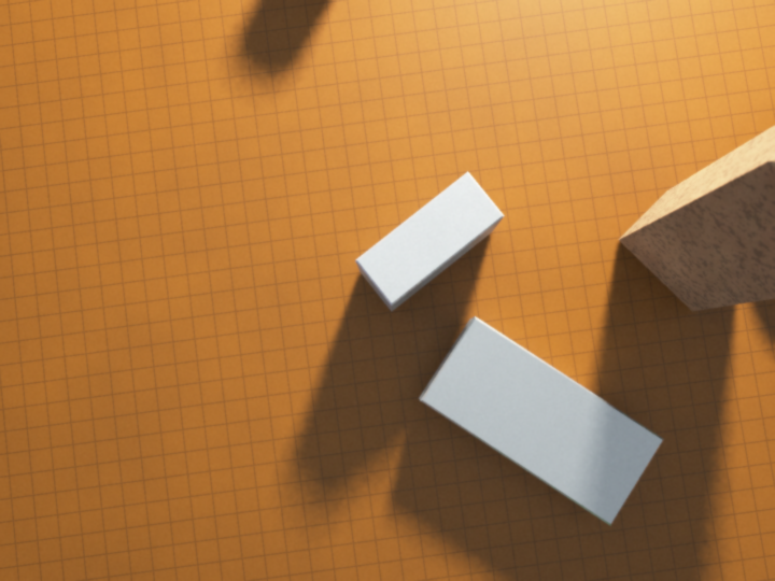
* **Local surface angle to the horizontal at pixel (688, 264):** 90°
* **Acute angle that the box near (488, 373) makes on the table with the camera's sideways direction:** 33°
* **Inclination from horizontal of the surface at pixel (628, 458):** 0°
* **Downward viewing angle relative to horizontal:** 85°
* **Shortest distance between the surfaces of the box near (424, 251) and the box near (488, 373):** 3 centimetres
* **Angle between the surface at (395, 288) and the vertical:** 90°
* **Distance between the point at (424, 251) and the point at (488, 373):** 6 centimetres
